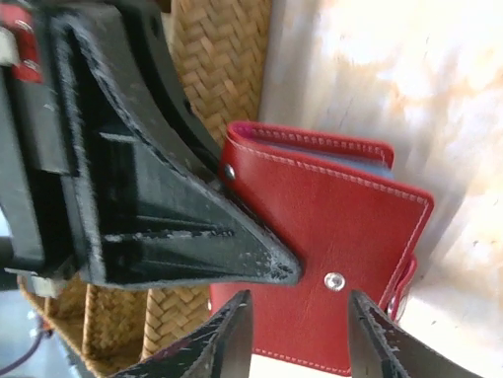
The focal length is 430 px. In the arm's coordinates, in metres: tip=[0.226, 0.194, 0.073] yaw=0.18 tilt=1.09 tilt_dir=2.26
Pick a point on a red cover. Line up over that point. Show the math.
Red cover: at (347, 216)
Where the gripper would land: (373, 289)
Error right in the picture: about 0.001 m
Error up in the picture: about 0.029 m
Picture right, in the arm's axes = (cos(yaw), sin(yaw)) = (cos(0.18), sin(0.18)) = (0.984, 0.179)
Picture up, in the arm's axes = (-sin(yaw), cos(yaw)) = (-0.179, 0.984)
Move = error right * picture right + error up * picture up = 0.001 * (0.984, 0.179) + 0.029 * (-0.179, 0.984) = (-0.004, 0.029) m
New position = tip + move = (0.226, 0.194) + (-0.004, 0.029) = (0.222, 0.223) m
Distance to move = sqrt((-0.004)^2 + 0.029^2) = 0.029 m
Lined up before the move (within 0.02 m)? 0.029 >= 0.02, so no
